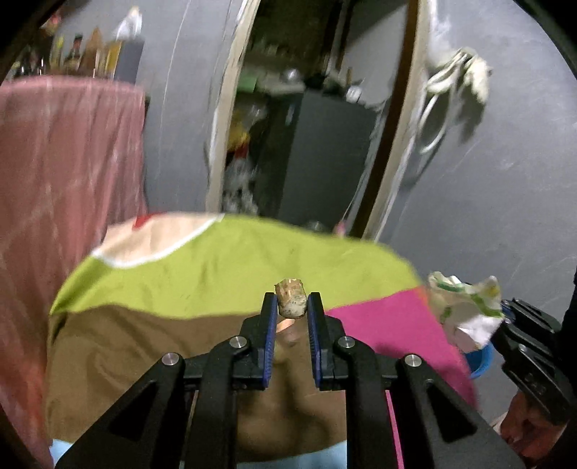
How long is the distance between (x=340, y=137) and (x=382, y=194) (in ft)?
1.321

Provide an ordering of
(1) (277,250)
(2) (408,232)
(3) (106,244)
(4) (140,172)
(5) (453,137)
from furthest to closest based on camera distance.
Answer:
(2) (408,232) > (5) (453,137) > (4) (140,172) > (1) (277,250) > (3) (106,244)

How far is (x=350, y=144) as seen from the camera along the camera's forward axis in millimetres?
1110

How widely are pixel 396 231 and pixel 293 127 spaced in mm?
719

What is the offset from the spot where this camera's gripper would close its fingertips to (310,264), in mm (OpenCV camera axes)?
(29, -5, 173)

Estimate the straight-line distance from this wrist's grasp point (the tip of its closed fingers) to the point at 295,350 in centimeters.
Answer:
8.6

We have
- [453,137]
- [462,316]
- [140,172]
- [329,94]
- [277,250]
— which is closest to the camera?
[462,316]

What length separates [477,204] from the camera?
23.04 inches

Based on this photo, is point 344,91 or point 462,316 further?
point 344,91

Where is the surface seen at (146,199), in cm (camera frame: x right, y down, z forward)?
(-45.2, -13.9, 58.2)

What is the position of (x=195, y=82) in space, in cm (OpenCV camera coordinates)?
(-26.2, -44.9, 45.7)

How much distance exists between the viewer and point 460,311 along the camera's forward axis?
106 mm

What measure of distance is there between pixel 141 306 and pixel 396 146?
99.0 centimetres

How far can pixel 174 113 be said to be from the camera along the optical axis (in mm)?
485

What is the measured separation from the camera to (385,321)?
23.3 cm

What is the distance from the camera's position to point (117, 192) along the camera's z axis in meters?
0.326

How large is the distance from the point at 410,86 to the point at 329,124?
46.9cm

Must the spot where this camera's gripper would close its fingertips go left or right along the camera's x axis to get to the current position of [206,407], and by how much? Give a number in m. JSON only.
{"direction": "left", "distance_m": 0.024}

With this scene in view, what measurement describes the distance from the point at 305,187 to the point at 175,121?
78.1cm

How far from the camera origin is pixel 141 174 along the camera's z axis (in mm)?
459

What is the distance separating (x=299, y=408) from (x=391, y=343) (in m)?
0.126

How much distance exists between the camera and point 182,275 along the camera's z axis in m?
0.234

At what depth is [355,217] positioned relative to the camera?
1192mm

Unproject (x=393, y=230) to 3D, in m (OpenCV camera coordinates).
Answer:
(0.517, -0.065, 1.013)

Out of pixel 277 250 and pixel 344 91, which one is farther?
pixel 344 91

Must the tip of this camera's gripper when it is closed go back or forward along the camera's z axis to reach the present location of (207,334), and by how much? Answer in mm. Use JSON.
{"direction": "forward", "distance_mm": 52}

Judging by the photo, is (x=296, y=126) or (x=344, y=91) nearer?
(x=296, y=126)
